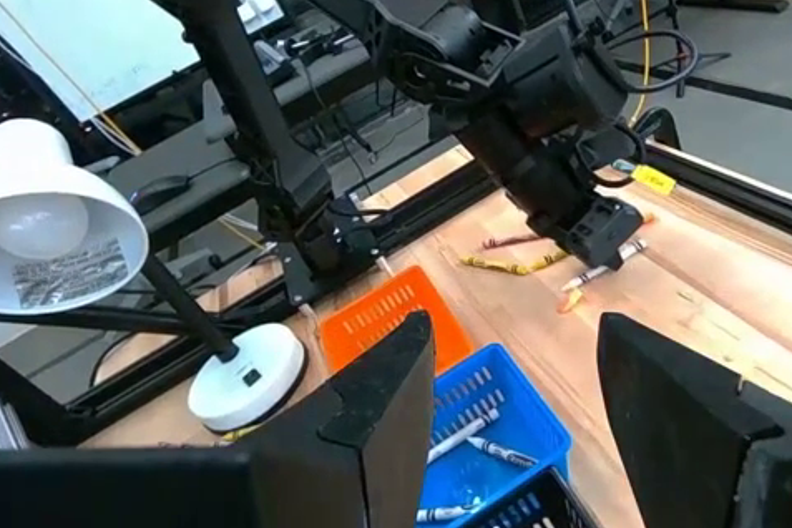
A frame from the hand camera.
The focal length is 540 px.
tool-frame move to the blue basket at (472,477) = 1.2 cm left / 24.7 cm down / 21.5 cm forward
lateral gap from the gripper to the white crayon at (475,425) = 0.9 cm left
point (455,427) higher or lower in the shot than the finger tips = lower
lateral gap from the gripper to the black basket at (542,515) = 3.2 cm right
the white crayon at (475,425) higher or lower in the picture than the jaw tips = lower
